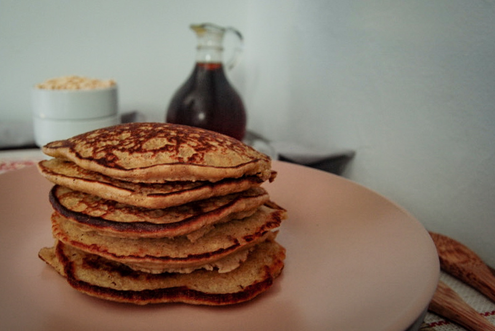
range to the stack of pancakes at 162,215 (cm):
26.7
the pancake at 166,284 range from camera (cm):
26.9
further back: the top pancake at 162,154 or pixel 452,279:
pixel 452,279
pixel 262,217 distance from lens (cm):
30.2
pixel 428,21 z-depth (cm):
36.7
